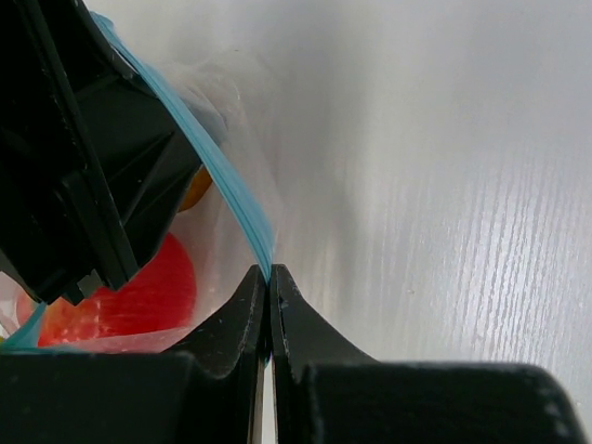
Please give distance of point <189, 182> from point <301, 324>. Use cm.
Roughly 9 centimetres.
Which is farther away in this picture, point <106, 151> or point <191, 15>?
Point <191, 15>.
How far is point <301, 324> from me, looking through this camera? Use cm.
Roughly 9 centimetres.
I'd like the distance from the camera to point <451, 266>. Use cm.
Roughly 21 centimetres.
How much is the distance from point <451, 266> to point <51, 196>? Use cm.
Roughly 18 centimetres.
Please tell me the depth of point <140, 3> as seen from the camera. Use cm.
Roughly 25 centimetres.
